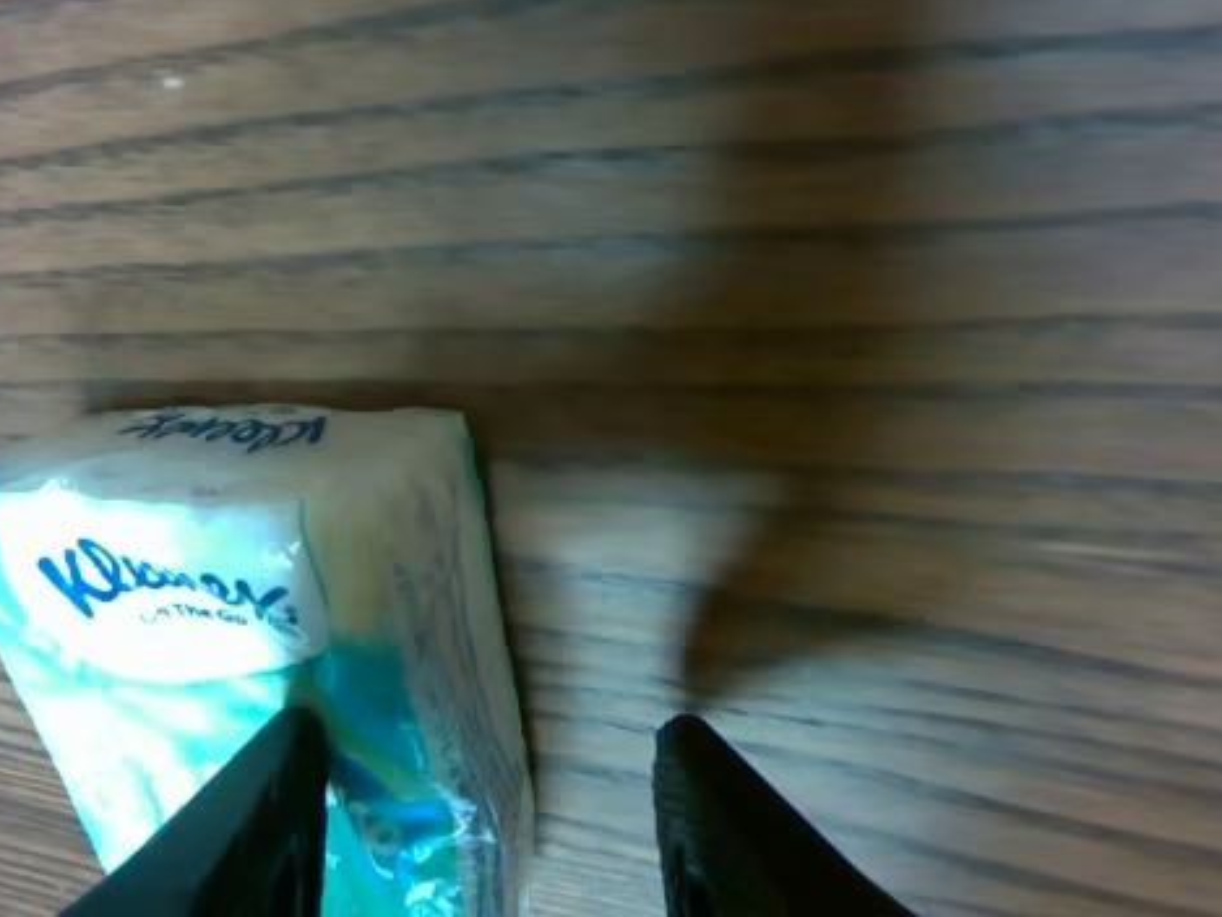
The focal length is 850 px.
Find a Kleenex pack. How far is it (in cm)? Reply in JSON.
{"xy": [220, 561], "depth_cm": 7.9}
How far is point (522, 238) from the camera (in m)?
0.08
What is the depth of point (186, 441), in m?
0.09
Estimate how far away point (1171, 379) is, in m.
0.07
